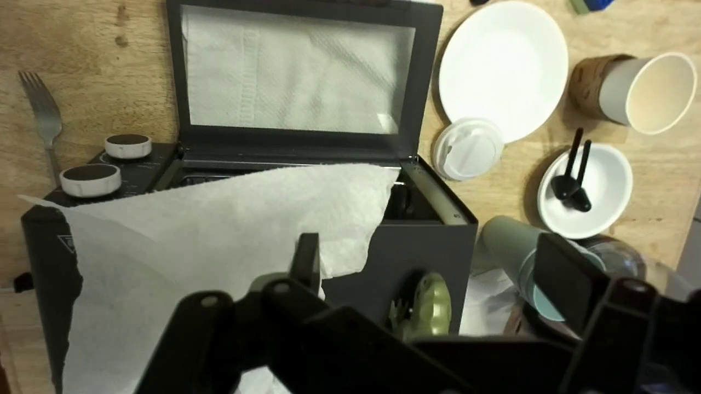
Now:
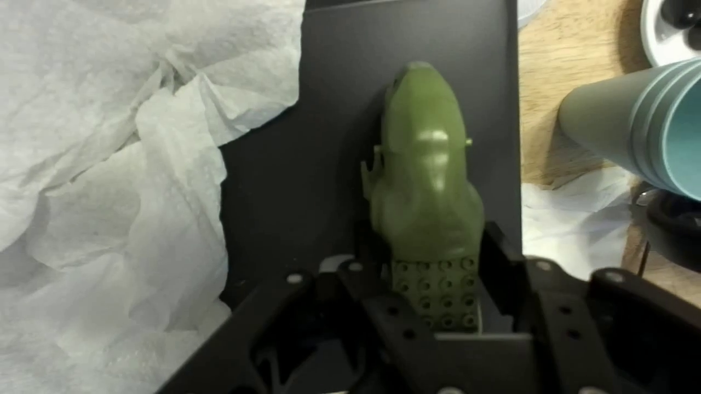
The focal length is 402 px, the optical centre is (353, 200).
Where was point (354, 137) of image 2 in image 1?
[386, 284]
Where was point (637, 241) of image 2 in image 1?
[516, 314]
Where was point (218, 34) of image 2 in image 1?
[334, 235]
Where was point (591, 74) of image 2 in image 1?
[506, 210]
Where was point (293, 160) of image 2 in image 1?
[351, 292]
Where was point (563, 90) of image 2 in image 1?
[488, 216]
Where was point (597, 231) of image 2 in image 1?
[493, 306]
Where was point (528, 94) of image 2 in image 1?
hidden
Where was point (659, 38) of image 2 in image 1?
[547, 199]
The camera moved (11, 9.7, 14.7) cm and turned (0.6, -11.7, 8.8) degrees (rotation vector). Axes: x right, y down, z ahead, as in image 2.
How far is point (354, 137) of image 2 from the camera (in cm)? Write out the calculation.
Match in image 1: (386, 284)
Lens distortion: small
Without the rotation = (386, 284) rotated by (-0.6, 11.7, -8.8) degrees = (485, 279)
Disparity in y = 279 - 137 = 142 px
Pixels from centre = 279 - 200 = 79 px
Depth = (focal length × move down - pixels from centre × move ahead) / disparity = (402 × 9.7 - 79 × 14.7) / 142 = (3899.4 - 1161.3) / 142 = 2738.1 / 142 = 19.3 cm
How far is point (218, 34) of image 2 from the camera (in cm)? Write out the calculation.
Match in image 1: (334, 235)
Lens distortion: small
Without the rotation = (334, 235) rotated by (-0.6, 11.7, -8.8) degrees = (422, 236)
Disparity in x = 422 - 218 = 204 px
Pixels from centre = 422 - 353 = 69 px
Depth = (focal length × move right - pixels from centre × move ahead) / disparity = (402 × 11 - 69 × 14.7) / 204 = (4422 - 1014.3) / 204 = 3407.7 / 204 = 16.7 cm
